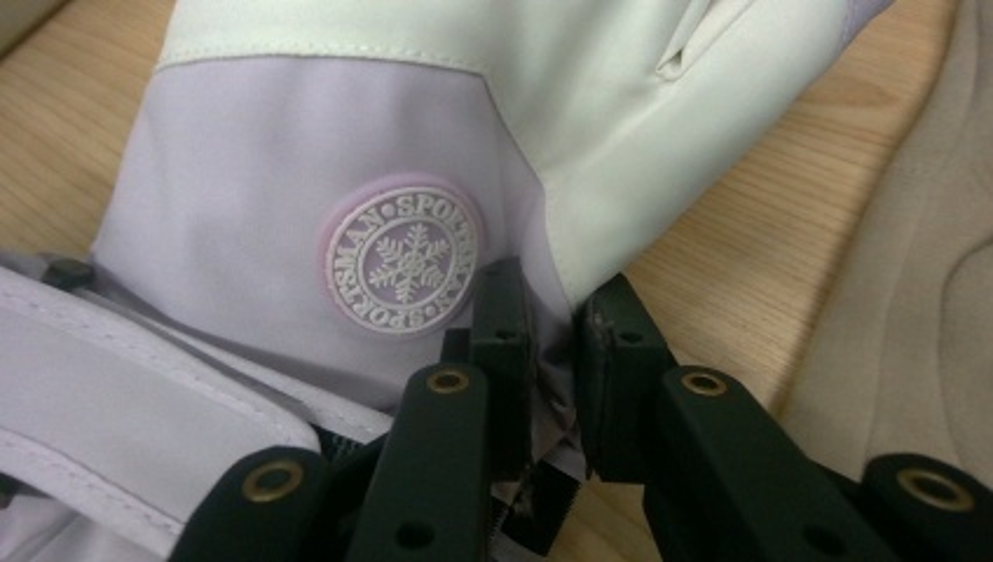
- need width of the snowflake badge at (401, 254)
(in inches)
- 1.0 inches
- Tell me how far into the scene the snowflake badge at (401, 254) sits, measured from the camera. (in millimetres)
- 83 millimetres
